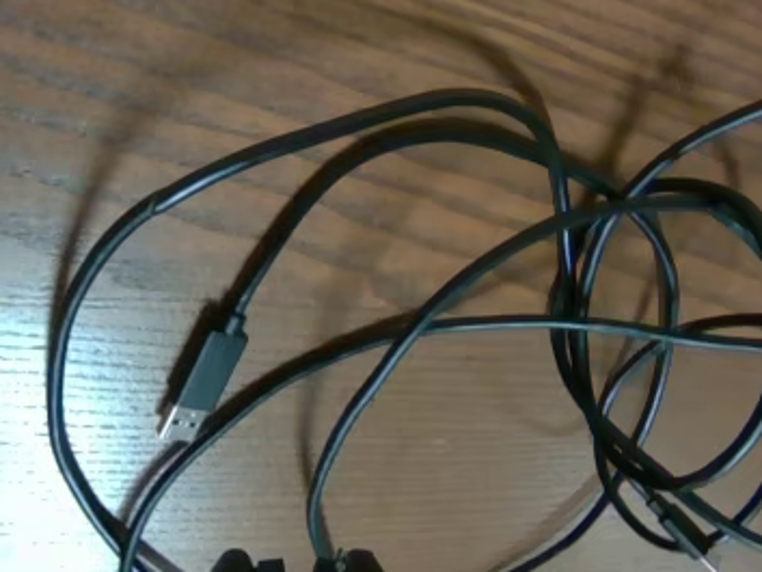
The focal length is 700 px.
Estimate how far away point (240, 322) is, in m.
0.211
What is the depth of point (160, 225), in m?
0.193
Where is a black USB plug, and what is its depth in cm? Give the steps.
Pixel: (210, 361)
Edges: (177, 365), (223, 388)
Span in the image = sqrt((223 - 177)^2 + (388 - 365)^2) = 51 px
Actual span ≈ 1.6 cm
Distance from the camera = focal length * actual span / span in the image = 700 * 1.6 / 51 = 22.0 cm
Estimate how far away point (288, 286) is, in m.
0.215
